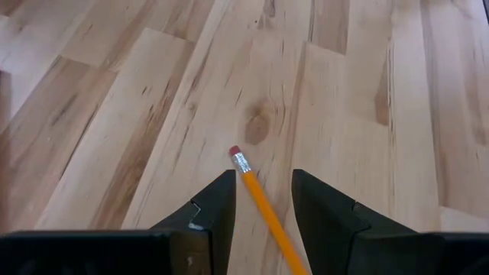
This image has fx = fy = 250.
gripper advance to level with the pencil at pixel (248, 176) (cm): 5.3
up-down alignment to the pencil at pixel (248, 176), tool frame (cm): 2.6 down
